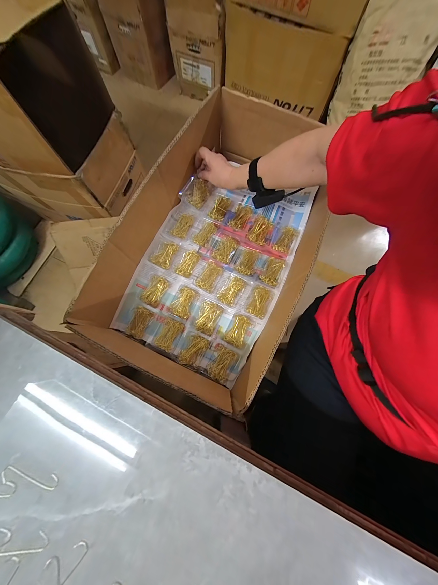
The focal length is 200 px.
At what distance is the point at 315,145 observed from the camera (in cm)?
31.8

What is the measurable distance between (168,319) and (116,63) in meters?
2.271

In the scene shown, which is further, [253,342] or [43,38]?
[43,38]

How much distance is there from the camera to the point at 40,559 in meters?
0.201

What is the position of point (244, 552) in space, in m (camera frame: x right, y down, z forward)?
(0.025, 0.261, 0.203)

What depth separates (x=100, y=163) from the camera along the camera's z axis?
74.3 centimetres

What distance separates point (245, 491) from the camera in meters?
0.213

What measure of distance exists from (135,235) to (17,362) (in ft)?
0.943

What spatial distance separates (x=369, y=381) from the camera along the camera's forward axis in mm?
308

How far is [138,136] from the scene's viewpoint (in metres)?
1.368

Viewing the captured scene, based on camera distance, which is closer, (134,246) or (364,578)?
(364,578)

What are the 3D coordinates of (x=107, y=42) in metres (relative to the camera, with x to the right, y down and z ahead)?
(-0.807, -1.814, 1.471)

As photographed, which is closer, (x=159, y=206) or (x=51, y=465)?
(x=51, y=465)

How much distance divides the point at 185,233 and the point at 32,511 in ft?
1.675

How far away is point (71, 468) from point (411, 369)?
369 mm

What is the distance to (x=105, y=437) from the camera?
0.228m

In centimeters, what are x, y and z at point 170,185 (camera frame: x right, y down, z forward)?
(-11.4, -25.1, 47.7)

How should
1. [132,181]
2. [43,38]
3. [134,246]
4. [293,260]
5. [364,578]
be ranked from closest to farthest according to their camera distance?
1. [364,578]
2. [134,246]
3. [293,260]
4. [43,38]
5. [132,181]

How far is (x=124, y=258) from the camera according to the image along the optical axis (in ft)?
1.406

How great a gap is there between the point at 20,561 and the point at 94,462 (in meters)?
0.104

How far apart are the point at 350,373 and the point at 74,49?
1163 millimetres

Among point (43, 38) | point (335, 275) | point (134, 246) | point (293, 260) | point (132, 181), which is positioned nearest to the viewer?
point (134, 246)

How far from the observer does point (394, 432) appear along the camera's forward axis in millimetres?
304
